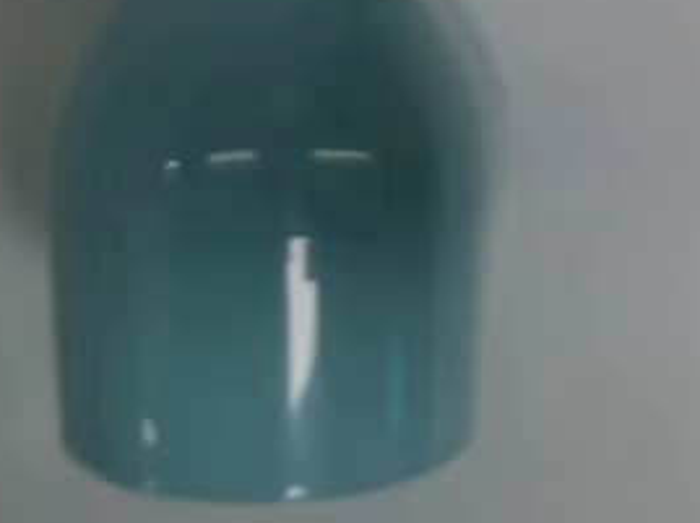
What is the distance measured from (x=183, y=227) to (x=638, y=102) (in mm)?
109

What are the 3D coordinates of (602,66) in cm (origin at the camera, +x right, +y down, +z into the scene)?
(4.3, -3.4, 28.1)

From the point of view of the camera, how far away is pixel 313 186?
20.3cm

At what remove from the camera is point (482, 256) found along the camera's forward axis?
28.4cm

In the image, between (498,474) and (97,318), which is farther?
(498,474)

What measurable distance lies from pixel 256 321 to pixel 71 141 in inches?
1.40

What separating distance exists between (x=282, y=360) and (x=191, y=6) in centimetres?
4.7

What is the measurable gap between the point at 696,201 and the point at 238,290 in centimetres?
11.2

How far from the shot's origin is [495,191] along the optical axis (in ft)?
0.942

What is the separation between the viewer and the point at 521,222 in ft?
0.946

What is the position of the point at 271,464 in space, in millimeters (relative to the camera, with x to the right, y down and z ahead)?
(-10, 27, 209)

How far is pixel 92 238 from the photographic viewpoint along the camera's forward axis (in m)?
0.209

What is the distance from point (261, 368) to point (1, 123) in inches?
4.19

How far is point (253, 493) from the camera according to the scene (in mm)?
210

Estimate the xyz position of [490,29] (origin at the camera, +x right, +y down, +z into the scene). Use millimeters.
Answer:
(24, -40, 281)

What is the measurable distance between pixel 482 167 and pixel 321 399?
83 mm

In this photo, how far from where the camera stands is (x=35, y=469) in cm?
30.5

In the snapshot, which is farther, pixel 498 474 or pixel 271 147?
pixel 498 474

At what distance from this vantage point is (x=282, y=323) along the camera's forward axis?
205 millimetres

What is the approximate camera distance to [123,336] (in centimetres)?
20.9
